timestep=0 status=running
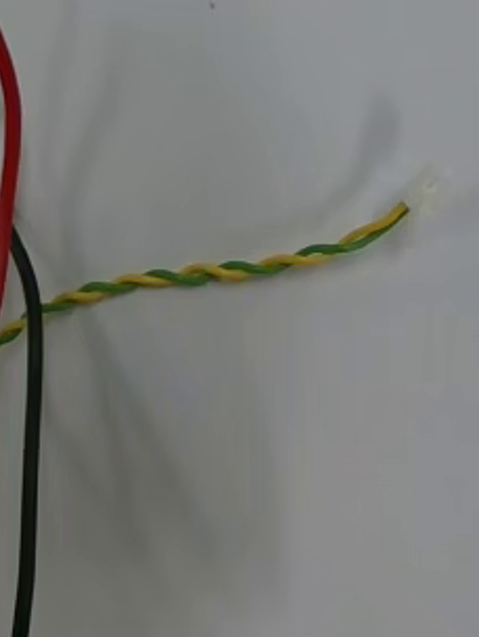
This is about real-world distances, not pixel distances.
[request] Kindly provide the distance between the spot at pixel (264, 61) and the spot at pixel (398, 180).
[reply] 23 mm
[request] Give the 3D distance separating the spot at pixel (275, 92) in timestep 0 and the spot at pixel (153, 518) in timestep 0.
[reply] 62 mm
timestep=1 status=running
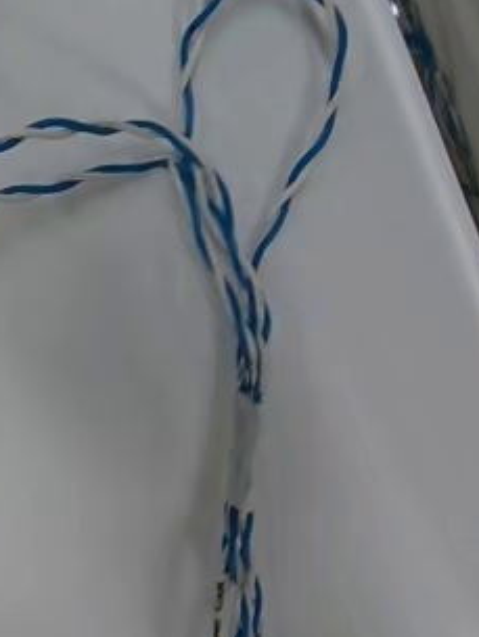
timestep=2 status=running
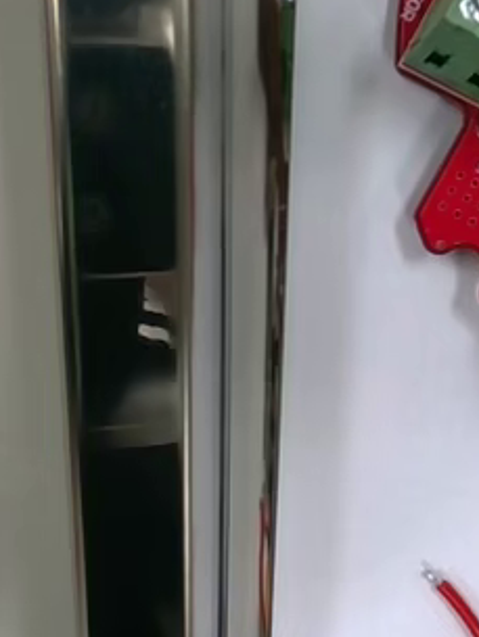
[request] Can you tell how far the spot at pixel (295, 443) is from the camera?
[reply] 111 mm
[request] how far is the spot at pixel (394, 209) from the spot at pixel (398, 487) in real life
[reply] 38 mm
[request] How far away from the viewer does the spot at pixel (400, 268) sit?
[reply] 107 mm
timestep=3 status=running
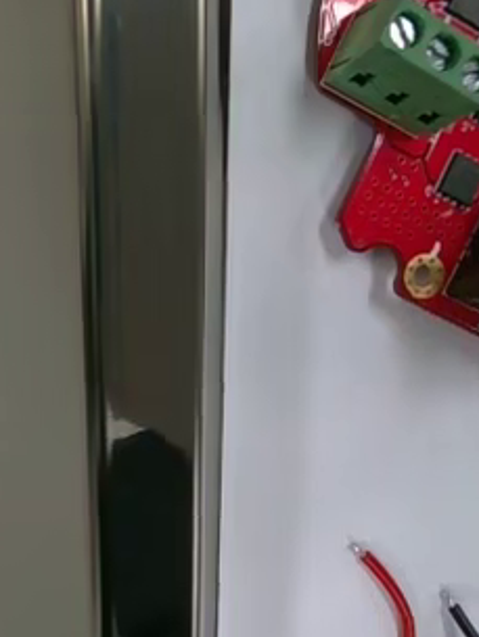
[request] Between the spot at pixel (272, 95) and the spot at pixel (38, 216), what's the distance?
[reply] 38 mm
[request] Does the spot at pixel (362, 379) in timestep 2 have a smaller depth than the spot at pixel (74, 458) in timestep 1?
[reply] yes
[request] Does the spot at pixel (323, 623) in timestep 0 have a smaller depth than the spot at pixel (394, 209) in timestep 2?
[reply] no
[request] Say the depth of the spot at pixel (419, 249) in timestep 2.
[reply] 107 mm
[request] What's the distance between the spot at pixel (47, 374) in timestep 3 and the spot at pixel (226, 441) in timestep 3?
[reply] 31 mm
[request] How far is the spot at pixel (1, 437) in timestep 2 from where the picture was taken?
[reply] 107 mm
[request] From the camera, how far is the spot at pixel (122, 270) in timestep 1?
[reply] 129 mm
